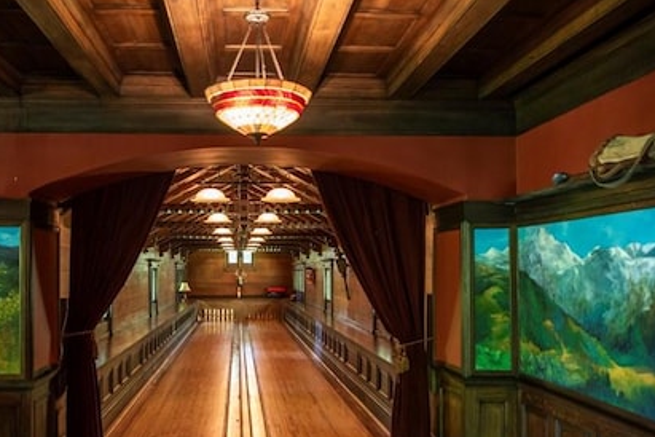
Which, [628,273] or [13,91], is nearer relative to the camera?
[628,273]

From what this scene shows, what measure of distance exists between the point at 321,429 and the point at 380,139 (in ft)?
11.0

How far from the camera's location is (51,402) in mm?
4553

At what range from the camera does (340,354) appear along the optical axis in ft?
32.4

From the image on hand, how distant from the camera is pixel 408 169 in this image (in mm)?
4756

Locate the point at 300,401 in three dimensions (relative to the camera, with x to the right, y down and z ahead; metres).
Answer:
(-0.36, 2.40, 7.79)

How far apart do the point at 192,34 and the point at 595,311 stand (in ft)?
9.14

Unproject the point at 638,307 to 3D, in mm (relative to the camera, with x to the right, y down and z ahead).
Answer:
(1606, 469, 3320)

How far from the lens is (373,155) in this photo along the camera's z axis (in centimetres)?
469

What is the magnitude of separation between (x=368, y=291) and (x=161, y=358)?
6.67 m

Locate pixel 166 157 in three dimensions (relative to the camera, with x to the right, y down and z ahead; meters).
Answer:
(-1.23, -0.47, 4.56)

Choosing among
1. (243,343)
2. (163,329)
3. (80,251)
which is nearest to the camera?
(80,251)

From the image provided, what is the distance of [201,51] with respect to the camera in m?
3.55

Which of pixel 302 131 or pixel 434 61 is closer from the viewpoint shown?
pixel 434 61

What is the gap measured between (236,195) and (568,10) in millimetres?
8218

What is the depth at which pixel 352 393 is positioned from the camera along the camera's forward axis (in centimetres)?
826

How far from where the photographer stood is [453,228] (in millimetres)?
4906

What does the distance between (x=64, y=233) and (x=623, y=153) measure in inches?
170

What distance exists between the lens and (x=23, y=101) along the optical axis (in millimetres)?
4300

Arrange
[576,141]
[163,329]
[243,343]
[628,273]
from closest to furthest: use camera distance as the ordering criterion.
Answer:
[628,273] → [576,141] → [163,329] → [243,343]

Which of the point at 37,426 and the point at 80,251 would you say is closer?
the point at 37,426

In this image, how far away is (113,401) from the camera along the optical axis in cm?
664

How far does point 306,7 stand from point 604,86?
185 centimetres
